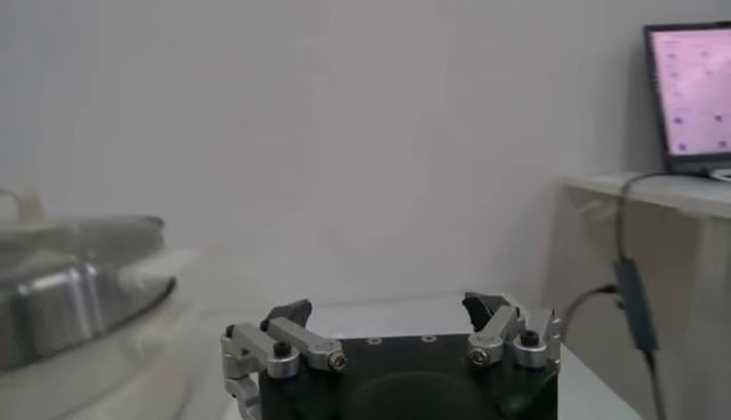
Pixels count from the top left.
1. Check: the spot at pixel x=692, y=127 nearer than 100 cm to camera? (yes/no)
Yes
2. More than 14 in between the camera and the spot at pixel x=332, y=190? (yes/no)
Yes
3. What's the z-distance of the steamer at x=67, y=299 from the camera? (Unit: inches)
12.5
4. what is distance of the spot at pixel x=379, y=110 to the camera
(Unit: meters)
0.687
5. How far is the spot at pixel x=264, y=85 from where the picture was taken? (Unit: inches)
26.0
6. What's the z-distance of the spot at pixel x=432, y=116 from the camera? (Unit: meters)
0.698
